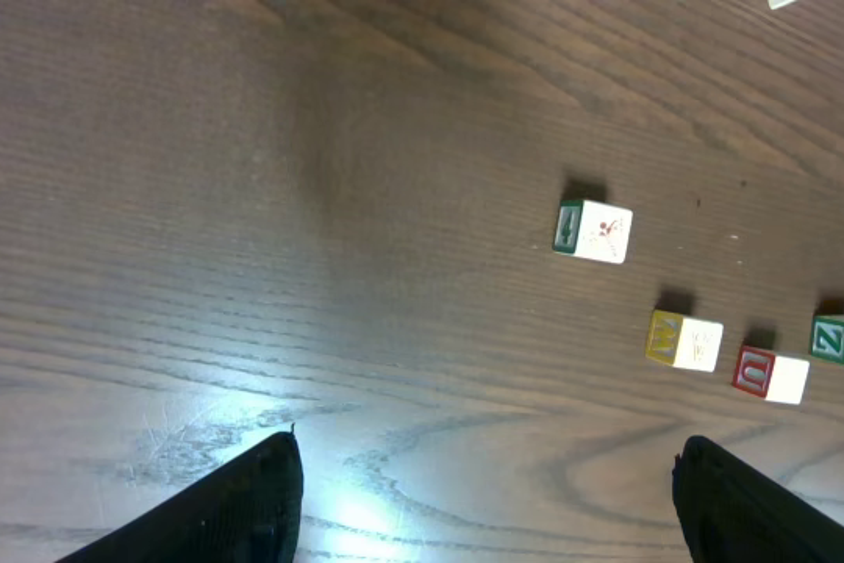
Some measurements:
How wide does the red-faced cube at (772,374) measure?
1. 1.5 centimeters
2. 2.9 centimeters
2. 2.9 centimeters

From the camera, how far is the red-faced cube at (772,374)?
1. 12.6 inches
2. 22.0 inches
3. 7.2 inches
1. 12.6 inches

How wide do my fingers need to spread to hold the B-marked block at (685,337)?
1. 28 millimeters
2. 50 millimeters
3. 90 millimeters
1. 28 millimeters

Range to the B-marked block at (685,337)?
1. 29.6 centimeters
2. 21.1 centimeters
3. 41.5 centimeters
1. 29.6 centimeters

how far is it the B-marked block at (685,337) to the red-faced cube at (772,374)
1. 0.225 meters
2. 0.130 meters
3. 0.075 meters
3. 0.075 meters

